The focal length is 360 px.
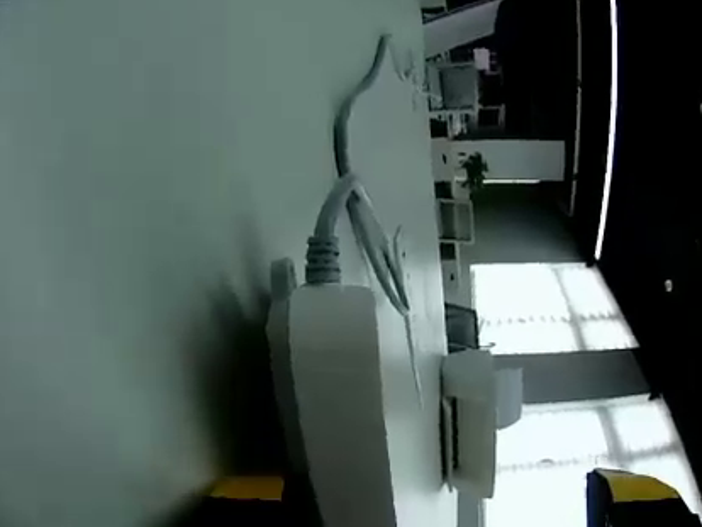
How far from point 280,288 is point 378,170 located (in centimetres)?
23.9

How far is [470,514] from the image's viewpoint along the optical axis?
1983mm

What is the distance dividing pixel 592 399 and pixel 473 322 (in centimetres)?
131.2

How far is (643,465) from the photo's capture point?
5.734ft

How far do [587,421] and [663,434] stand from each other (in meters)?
0.76

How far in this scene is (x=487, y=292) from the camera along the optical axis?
13.147 ft

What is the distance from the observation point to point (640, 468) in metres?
1.74

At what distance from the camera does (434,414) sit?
2.375 ft

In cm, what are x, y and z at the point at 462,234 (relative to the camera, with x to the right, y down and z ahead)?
(99.2, -27.2, 311.9)

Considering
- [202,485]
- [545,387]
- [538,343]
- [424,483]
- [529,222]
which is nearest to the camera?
[202,485]

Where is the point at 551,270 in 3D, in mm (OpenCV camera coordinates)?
(2572, 39, 4099)

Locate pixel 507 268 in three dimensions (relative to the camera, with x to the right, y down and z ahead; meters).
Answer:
(2.015, 0.039, 4.311)

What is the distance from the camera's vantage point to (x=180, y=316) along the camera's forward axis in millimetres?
88

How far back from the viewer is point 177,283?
8.8 centimetres

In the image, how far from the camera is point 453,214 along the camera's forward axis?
304.4 cm

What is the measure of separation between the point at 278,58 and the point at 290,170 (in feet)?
0.17

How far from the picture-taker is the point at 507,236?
496.5cm

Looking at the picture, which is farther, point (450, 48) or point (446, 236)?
point (446, 236)

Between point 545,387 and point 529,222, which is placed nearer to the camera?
point 545,387

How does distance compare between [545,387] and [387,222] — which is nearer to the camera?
[387,222]

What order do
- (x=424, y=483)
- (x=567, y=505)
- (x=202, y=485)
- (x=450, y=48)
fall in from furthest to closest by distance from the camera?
(x=567, y=505), (x=450, y=48), (x=424, y=483), (x=202, y=485)

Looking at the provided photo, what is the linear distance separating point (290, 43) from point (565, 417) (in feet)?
10.52

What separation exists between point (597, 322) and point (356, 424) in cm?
409.3
